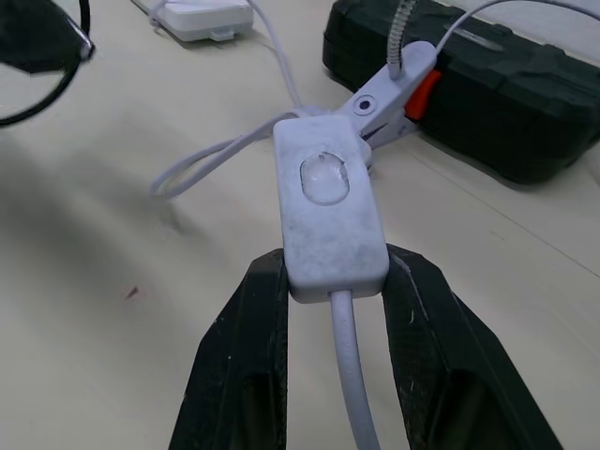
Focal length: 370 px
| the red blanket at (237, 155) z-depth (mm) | not in the image |
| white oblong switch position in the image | (328, 211) |
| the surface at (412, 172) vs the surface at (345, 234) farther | surface at (412, 172) |
